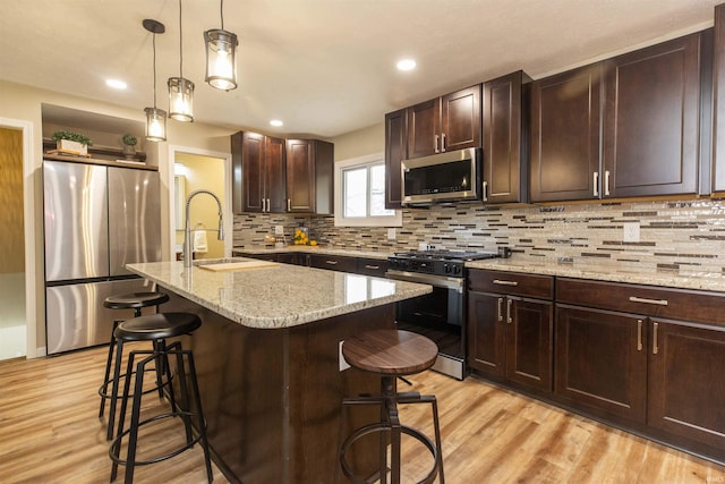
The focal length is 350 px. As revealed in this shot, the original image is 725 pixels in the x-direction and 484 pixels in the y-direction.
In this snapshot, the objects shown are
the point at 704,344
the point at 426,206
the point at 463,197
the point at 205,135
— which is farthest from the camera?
the point at 205,135

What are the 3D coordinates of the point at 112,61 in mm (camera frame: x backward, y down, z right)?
(-2564, -1338, -1855)

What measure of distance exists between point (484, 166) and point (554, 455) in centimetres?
196

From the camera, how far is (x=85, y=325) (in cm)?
322

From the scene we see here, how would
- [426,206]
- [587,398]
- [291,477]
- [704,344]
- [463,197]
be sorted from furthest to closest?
[426,206] > [463,197] > [587,398] > [704,344] > [291,477]

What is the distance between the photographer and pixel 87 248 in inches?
126

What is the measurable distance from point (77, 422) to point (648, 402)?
3.26 metres

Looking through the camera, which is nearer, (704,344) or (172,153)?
(704,344)

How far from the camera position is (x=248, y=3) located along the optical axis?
74.0 inches

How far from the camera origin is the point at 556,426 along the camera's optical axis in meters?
2.03

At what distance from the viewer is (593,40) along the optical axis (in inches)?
88.4

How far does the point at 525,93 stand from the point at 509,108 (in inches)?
6.4

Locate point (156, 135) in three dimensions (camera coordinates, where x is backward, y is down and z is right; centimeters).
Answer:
(-223, -69, -133)

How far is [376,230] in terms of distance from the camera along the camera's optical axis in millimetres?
4195

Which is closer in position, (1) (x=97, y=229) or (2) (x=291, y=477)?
(2) (x=291, y=477)

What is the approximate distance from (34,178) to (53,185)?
0.63 ft

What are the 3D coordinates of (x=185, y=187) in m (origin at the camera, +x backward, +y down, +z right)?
(-5.63, -0.89, -2.89)

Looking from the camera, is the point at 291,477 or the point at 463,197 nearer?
the point at 291,477

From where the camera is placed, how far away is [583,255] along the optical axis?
257 cm

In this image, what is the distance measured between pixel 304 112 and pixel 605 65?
2639 mm

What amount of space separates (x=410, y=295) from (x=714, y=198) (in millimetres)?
2056

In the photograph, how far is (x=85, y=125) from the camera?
148 inches

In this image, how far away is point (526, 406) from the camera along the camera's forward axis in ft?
7.43
